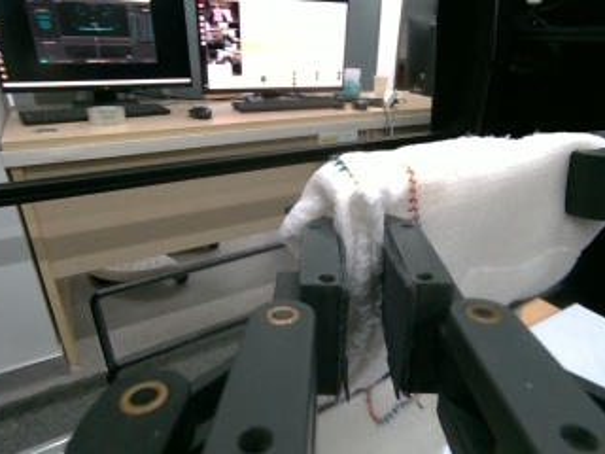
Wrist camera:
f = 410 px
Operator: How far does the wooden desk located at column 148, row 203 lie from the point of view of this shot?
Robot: About 130 centimeters.
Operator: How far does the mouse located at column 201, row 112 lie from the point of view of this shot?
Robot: About 134 centimeters.
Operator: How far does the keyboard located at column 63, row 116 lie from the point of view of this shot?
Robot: About 125 centimeters.
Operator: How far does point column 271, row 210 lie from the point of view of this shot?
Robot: About 152 centimeters.
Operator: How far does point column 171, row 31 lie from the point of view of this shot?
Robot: About 148 centimeters.
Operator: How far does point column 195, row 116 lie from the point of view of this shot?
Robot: About 135 centimeters.
